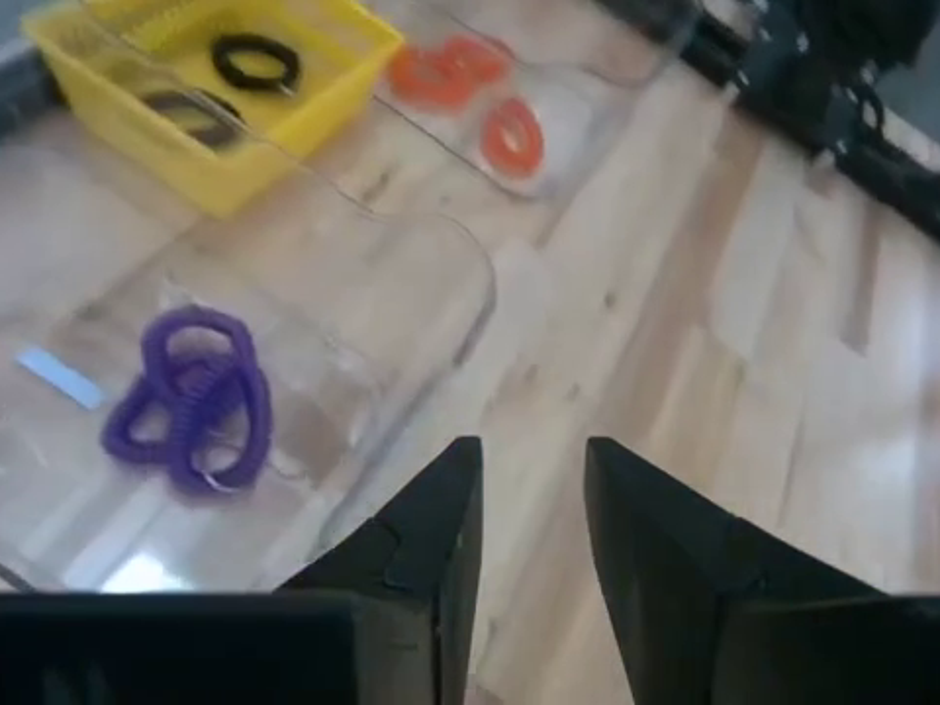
Taking the black spring keychain @ (247,42) as the starting point, is the purple spring keychain @ (198,382) up or down in the frame? Answer: down
right or left: where does the orange keychain @ (512,140) have to go to get to the purple spring keychain @ (198,382)? Answer: left
If someone dragged the purple spring keychain @ (198,382) to the black spring keychain @ (247,42), would that drag bring the object closer to the camera or farther from it? Answer: farther
The black spring keychain @ (247,42) stays where it is. Does the orange keychain @ (512,140) need to be moved left or right to reach it? Answer: left
With respect to the picture, does the orange keychain @ (512,140) head down or up to reach the purple spring keychain @ (198,382)? Answer: down
Using the purple spring keychain @ (198,382) as the baseline, is the orange keychain @ (512,140) closer to the camera or farther from it? Answer: farther
